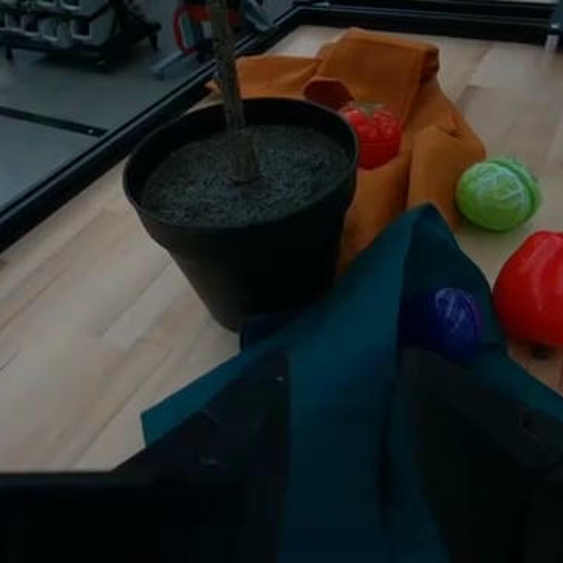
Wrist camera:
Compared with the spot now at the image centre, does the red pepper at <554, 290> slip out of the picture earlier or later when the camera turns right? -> later
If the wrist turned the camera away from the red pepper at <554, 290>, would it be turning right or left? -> left
